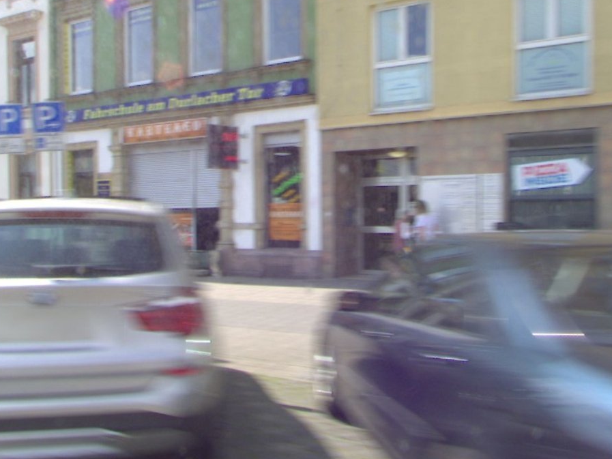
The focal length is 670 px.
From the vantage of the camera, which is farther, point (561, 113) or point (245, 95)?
point (245, 95)

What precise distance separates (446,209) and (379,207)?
354 centimetres

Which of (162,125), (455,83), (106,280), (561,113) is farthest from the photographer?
(162,125)

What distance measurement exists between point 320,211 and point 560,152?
207 inches

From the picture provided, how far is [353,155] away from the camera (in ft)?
52.3

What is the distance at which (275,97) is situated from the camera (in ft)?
51.6

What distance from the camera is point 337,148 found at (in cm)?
1500

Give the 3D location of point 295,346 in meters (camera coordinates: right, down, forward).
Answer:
(-0.14, 1.41, 8.37)

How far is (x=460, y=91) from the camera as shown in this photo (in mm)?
13464

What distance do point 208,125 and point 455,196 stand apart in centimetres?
658

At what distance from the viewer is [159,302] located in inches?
138

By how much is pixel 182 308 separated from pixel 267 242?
1273cm

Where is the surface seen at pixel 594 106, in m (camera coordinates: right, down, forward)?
(5.22, -2.15, 12.29)

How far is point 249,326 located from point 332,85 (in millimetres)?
6963

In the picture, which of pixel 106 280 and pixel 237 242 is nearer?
pixel 106 280

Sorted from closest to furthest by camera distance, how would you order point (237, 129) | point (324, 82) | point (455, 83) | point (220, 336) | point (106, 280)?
1. point (106, 280)
2. point (220, 336)
3. point (455, 83)
4. point (324, 82)
5. point (237, 129)

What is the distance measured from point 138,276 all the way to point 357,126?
38.0 feet

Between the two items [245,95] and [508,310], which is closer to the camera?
[508,310]

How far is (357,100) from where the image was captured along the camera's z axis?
14.7m

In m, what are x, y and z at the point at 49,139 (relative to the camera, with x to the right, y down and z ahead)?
(-3.63, -1.22, 9.34)

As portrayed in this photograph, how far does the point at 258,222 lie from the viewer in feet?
53.4

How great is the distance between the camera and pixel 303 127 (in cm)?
1558

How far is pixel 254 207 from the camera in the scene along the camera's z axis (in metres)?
16.3
